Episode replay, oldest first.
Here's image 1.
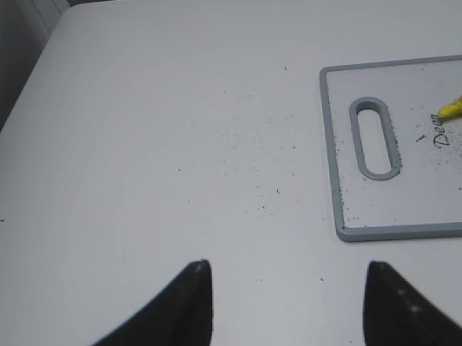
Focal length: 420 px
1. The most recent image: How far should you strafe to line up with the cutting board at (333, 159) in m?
right by 0.049
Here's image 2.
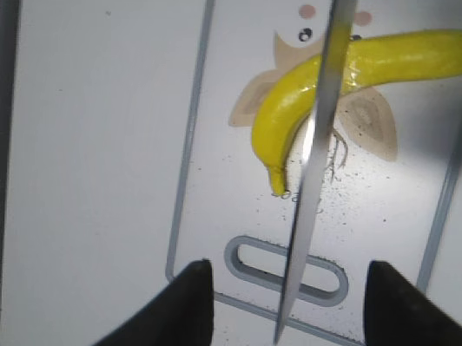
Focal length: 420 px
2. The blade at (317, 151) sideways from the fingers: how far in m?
right by 0.026
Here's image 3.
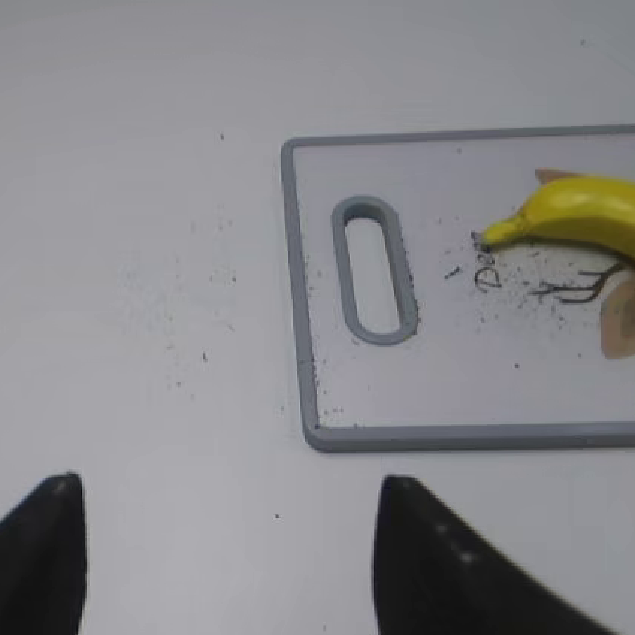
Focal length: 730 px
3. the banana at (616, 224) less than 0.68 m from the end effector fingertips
yes
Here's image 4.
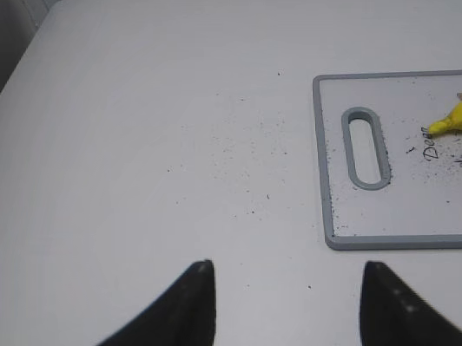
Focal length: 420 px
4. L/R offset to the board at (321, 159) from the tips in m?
right by 0.038
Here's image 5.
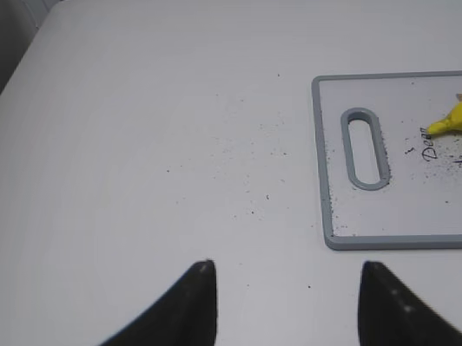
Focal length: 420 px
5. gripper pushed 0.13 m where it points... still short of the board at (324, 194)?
yes
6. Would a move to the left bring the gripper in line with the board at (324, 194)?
no
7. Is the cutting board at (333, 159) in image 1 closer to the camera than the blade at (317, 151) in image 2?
no
